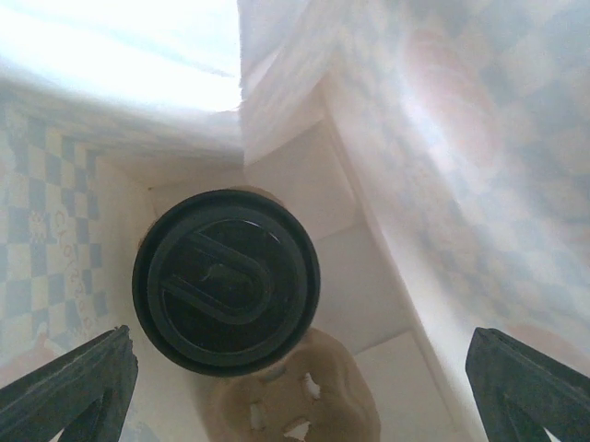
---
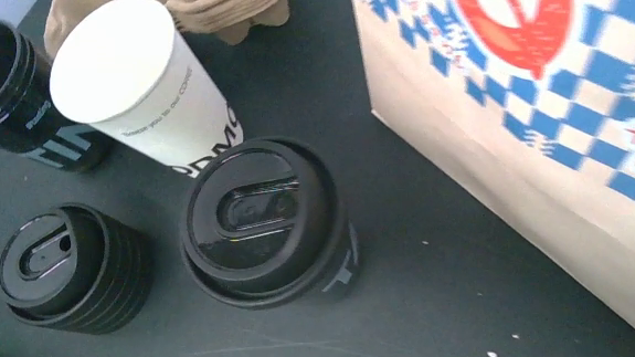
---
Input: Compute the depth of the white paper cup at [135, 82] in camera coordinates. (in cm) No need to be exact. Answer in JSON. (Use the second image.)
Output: {"estimate_cm": 24}
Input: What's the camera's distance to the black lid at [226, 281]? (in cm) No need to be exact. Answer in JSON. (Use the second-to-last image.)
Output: {"estimate_cm": 17}
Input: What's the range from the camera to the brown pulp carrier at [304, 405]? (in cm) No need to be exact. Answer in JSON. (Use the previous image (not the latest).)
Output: {"estimate_cm": 28}
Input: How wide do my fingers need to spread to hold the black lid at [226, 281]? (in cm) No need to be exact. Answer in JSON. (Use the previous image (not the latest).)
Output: {"estimate_cm": 8}
